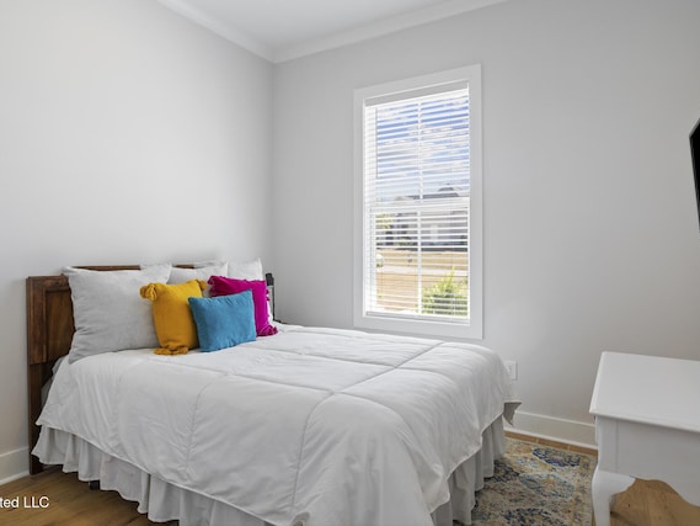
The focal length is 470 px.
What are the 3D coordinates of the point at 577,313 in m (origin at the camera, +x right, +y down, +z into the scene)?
(1.40, 0.31, 2.97)

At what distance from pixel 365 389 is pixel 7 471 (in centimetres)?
200

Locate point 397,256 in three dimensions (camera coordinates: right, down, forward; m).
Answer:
(0.37, -0.05, 3.66)

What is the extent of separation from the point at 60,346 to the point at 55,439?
47 cm

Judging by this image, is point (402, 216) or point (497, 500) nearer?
point (497, 500)

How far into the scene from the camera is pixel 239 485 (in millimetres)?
1654

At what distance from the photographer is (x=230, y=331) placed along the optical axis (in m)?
2.60

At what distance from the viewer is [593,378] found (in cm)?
294

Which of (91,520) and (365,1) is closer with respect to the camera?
(91,520)

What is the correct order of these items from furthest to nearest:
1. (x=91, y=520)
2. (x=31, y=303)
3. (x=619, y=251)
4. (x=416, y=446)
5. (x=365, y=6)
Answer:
(x=365, y=6)
(x=619, y=251)
(x=31, y=303)
(x=91, y=520)
(x=416, y=446)

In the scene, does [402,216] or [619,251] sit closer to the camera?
[619,251]

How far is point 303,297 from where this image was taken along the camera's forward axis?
4.04 meters

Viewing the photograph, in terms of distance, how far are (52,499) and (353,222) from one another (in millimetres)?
2580

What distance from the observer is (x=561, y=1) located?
300cm

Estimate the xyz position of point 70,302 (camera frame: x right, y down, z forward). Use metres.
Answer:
(-1.54, 0.22, 2.57)

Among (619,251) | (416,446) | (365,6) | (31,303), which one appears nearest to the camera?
(416,446)

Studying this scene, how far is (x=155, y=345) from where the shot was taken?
2.59 m

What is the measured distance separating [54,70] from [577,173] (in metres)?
3.10

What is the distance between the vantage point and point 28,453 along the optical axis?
2.45m

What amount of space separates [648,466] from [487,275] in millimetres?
1981

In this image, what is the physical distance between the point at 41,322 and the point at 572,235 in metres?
3.09

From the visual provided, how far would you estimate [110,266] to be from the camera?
2.80m

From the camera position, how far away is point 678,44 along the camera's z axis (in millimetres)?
2704
